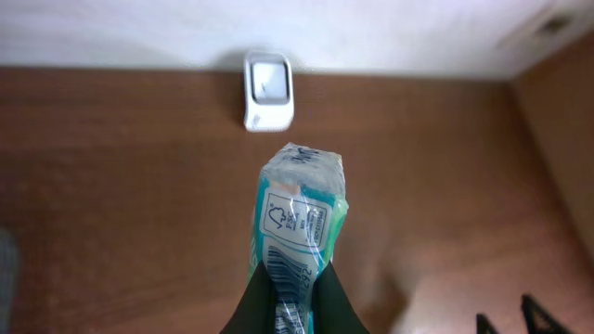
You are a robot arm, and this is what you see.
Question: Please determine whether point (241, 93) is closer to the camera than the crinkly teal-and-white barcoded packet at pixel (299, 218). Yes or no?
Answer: no

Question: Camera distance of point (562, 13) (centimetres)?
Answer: 67.8 cm

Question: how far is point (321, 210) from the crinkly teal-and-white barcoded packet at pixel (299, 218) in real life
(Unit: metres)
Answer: 0.006 m

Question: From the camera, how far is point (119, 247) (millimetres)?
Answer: 458 mm

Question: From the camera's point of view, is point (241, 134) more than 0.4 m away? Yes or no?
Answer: yes

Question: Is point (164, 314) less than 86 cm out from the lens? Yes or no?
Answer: yes

